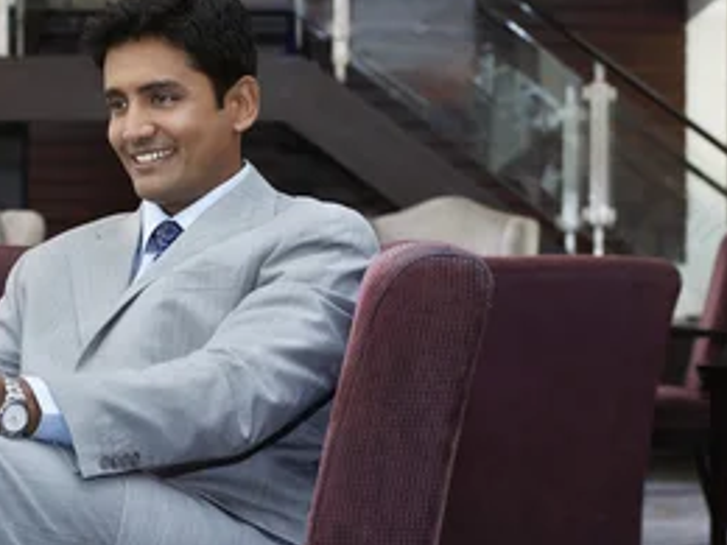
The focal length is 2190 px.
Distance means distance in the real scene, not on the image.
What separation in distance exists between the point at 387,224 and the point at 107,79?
5.97 metres

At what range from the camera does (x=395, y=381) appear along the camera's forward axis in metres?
2.33

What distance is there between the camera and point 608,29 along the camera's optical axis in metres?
13.2

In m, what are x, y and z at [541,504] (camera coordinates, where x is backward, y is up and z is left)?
(-5.21, -0.55, -0.42)

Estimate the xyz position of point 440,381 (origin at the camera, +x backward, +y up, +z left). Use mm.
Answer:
(-2340, -116, -82)

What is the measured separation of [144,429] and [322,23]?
7.87m

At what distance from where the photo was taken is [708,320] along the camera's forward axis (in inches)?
317

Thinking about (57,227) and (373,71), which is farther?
(57,227)

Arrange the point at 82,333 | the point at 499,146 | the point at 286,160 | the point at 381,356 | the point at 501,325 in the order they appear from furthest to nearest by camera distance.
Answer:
the point at 286,160, the point at 499,146, the point at 501,325, the point at 82,333, the point at 381,356

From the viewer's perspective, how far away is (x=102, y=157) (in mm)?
13135

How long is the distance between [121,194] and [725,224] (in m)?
4.69

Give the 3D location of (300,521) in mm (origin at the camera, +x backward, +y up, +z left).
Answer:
(-2594, -295, 75)

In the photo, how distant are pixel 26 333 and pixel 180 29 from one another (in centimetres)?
44

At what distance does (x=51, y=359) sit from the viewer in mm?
2757

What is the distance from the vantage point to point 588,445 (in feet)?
17.1

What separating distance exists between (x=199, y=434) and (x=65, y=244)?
0.55 m

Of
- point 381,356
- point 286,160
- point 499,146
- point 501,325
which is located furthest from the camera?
point 286,160

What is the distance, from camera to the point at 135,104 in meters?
2.77

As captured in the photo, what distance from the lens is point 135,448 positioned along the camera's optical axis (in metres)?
2.41

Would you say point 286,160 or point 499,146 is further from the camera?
point 286,160

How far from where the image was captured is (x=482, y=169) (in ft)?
32.6

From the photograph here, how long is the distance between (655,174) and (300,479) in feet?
23.7
